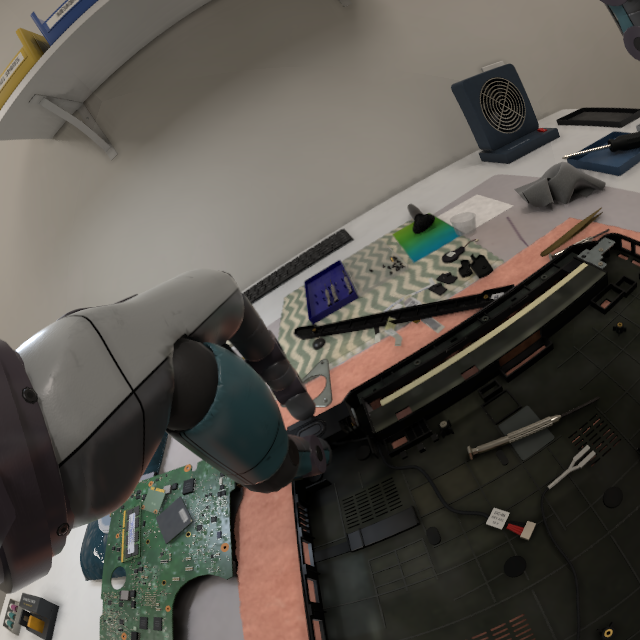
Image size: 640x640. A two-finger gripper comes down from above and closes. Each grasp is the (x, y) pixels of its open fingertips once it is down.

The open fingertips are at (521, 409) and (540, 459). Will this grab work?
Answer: Yes

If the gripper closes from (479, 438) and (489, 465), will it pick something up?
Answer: Yes

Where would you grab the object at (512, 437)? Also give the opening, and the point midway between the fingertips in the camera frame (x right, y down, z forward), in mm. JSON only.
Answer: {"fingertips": [[529, 412], [546, 447]], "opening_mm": 28, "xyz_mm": [131, 66, 156]}

